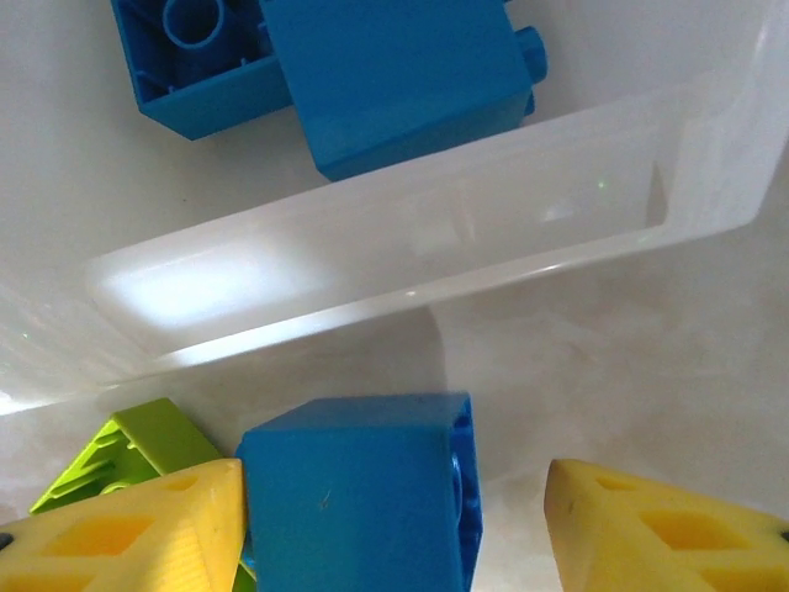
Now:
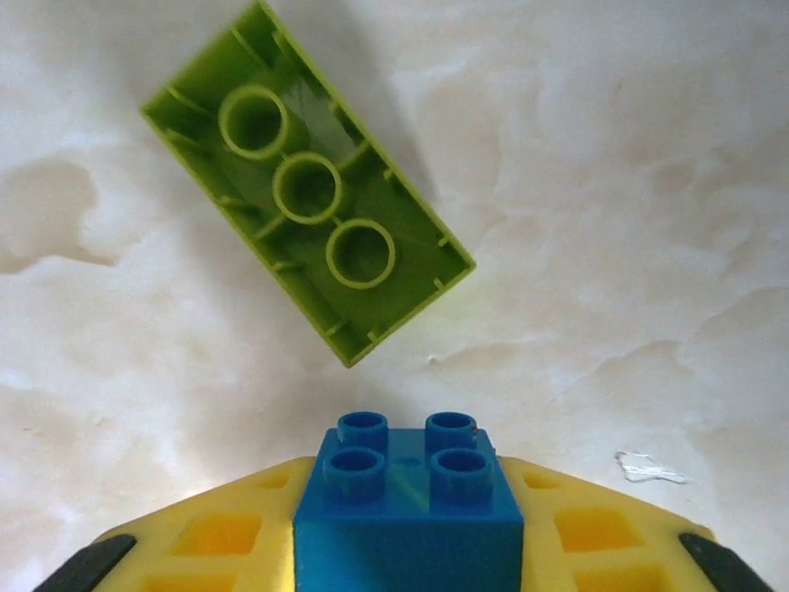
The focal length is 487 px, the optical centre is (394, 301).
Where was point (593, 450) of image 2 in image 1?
out of view
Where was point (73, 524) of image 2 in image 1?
out of view
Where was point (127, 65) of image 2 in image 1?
[42, 420]
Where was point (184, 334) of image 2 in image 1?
out of view
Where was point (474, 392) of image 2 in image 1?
out of view
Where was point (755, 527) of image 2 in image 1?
out of view
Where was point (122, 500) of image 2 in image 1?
out of view
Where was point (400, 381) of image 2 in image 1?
out of view
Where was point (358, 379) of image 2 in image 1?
out of view
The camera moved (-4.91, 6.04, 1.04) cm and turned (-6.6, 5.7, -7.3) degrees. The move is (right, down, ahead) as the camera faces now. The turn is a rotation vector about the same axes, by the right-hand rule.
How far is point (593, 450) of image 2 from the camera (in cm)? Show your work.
Same point in image 1: out of view, so can't triangulate
Depth ≈ 11.4 cm
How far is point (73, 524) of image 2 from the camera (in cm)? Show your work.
Same point in image 1: out of view, so can't triangulate
Depth ≈ 12.6 cm
